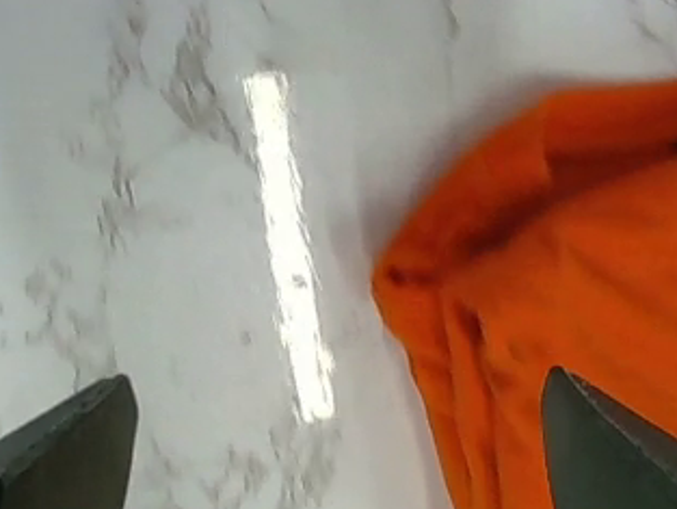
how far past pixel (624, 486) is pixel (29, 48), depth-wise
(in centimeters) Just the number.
9.8
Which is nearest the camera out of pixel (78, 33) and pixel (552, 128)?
pixel (78, 33)
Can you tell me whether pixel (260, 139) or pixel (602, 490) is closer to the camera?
pixel (602, 490)
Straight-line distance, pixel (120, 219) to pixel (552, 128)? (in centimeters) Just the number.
12.5
